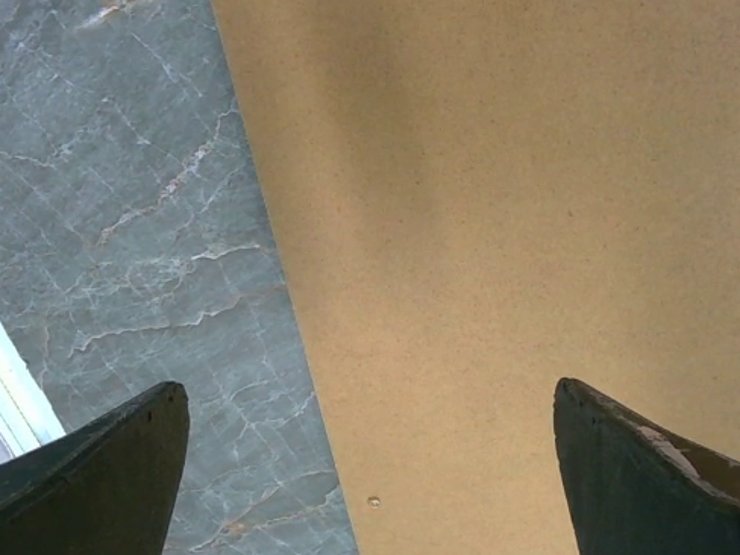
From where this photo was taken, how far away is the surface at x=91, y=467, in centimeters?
9.7 centimeters.
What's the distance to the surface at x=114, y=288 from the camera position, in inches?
9.3 inches.
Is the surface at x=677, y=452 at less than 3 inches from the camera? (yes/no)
No.
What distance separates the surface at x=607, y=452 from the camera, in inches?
4.4 inches.
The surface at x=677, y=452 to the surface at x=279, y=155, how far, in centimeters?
14.8 centimeters.
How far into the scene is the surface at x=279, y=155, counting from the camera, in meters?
0.207 meters.
